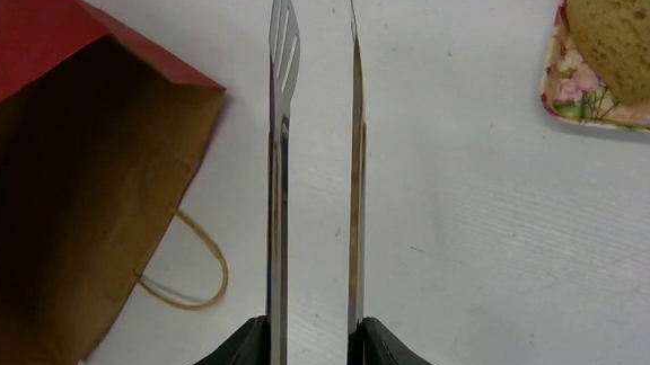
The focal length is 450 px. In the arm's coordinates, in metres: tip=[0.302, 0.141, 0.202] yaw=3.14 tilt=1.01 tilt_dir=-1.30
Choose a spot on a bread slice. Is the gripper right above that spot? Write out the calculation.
Bread slice: at (617, 10)
Where the gripper would land: (417, 291)
Gap right in the image ≈ 0.122 m
Gap up in the image ≈ 0.158 m
Image right, in the arm's axes = (cos(yaw), sin(yaw)) = (cos(3.14), sin(3.14)) = (-1.000, 0.002)
Image up, in the arm's axes = (-sin(yaw), cos(yaw)) = (-0.002, -1.000)
Move = gap right * image right + gap up * image up = 0.122 * (-1.000, 0.002) + 0.158 * (-0.002, -1.000) = (-0.122, -0.158) m
Target = tip + move = (0.302, 0.141) + (-0.122, -0.158) = (0.180, -0.017) m
Distance to move = sqrt((-0.122)^2 + (-0.158)^2) = 0.200 m
Lined up (within 0.02 m)? 0.200 >= 0.02, so no
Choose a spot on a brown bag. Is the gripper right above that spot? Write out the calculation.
Brown bag: at (76, 149)
Where the gripper would land: (417, 291)
Gap right in the image ≈ -0.348 m
Gap up in the image ≈ 0.145 m
Image right, in the arm's axes = (cos(yaw), sin(yaw)) = (cos(3.14), sin(3.14)) = (-1.000, 0.002)
Image up, in the arm's axes = (-sin(yaw), cos(yaw)) = (-0.002, -1.000)
Move = gap right * image right + gap up * image up = -0.348 * (-1.000, 0.002) + 0.145 * (-0.002, -1.000) = (0.348, -0.146) m
Target = tip + move = (0.302, 0.141) + (0.348, -0.146) = (0.650, -0.005) m
Distance to move = sqrt(0.348^2 + (-0.146)^2) = 0.377 m
Lined up (within 0.02 m)? 0.377 >= 0.02, so no
